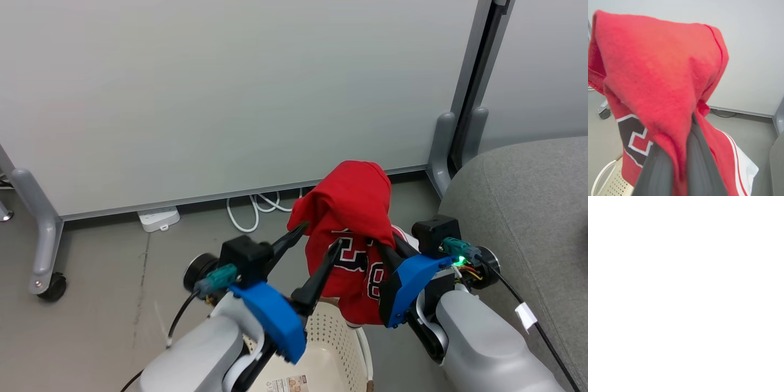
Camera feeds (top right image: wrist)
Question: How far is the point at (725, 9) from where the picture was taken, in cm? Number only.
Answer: 45

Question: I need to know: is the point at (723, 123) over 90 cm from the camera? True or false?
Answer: false

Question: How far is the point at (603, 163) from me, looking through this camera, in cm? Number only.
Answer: 57

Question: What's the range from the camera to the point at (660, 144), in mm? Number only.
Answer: 64

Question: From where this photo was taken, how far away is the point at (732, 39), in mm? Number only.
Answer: 502

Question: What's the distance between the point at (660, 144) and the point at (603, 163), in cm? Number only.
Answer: 68

